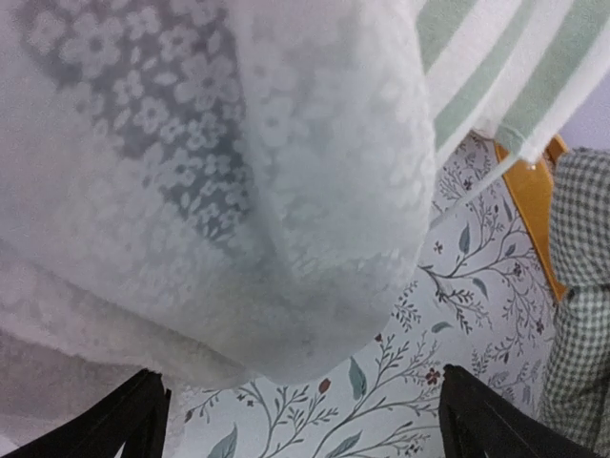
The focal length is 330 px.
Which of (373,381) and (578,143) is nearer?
(373,381)

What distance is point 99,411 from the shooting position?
0.062 m

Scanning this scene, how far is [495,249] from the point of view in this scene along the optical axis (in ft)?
0.916

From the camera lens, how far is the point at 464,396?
0.078 metres

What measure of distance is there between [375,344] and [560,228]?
0.138 m

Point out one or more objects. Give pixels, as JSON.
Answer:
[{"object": "white lace curtain", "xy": [239, 191]}]

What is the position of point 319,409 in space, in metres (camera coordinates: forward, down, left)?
(0.175, 0.112, -0.011)

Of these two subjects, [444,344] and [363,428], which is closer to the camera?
[363,428]

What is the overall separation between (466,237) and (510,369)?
0.139 m

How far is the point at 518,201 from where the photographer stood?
0.318 metres

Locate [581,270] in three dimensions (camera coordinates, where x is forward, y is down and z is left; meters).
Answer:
(0.134, 0.026, -0.156)

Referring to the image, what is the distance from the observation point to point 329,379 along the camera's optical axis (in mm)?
183

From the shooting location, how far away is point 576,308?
0.146 m

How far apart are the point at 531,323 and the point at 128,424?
0.360m

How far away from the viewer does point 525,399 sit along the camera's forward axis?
0.802 ft

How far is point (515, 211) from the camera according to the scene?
0.315m

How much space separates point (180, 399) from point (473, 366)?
0.224m

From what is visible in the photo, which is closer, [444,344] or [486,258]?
[444,344]
